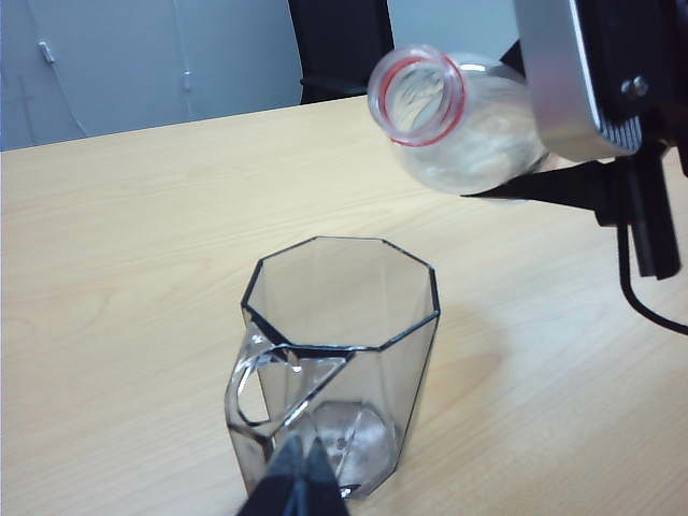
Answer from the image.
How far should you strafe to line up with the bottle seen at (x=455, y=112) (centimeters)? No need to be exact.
For the bottle seen at (x=455, y=112): 4 cm right.
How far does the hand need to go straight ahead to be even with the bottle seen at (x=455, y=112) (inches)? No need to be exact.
About 4 in along the axis.
